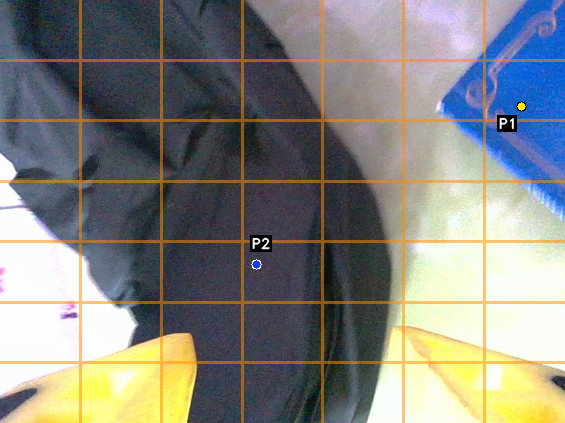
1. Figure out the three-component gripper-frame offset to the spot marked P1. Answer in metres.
right: 0.077, up: 0.057, forward: 0.049
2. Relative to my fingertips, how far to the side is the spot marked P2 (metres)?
left: 0.019
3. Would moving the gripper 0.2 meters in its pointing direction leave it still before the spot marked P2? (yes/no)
no
